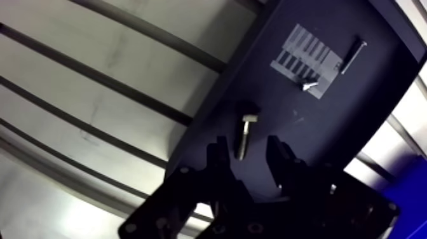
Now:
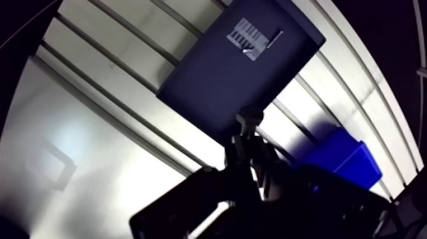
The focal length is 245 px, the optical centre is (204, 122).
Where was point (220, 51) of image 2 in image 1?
[262, 92]
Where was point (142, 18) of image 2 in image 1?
[108, 55]
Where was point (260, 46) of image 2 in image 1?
[330, 72]
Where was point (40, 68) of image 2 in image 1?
[1, 149]
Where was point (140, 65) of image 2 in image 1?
[127, 131]
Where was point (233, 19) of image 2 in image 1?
[280, 29]
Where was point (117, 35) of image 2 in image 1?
[77, 90]
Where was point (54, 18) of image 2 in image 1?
out of view
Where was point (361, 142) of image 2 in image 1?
out of view
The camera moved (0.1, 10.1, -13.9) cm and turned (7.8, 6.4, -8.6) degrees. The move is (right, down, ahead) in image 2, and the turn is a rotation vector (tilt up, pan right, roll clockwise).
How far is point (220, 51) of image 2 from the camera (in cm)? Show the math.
Same point in image 1: (262, 92)
Lens distortion: small
Without the rotation = (262, 92) rotated by (-7.8, -6.4, 8.6) degrees = (235, 132)
Disparity in y = 132 − 51 = 81 px
Pixels from centre = 132 − 122 = 10 px
Depth = (focal length × move down − pixels from centre × move ahead) ÷ disparity = (245 × 10.1 − 10 × (-13.9)) ÷ 81 = (2474.5 − (-139)) ÷ 81 = 2613.5 ÷ 81 = 32.3 cm
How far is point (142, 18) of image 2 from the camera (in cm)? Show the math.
Same point in image 1: (108, 55)
Lens distortion: too large to triangulate
Depth ≈ 29.8 cm
